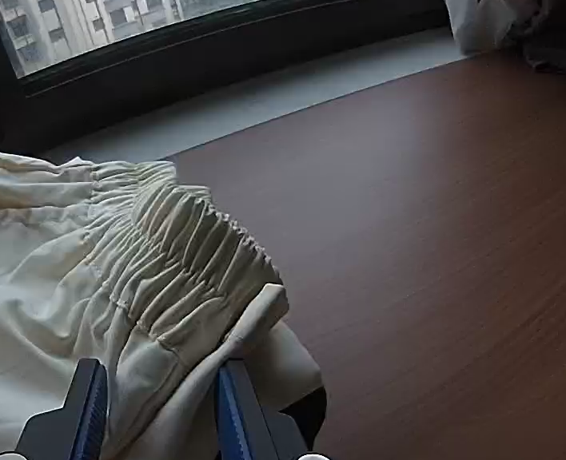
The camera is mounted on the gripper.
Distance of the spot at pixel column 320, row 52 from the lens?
about 73.1 cm
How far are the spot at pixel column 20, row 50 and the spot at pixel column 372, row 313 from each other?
about 53.5 cm
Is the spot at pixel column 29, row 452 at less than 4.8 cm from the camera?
nope
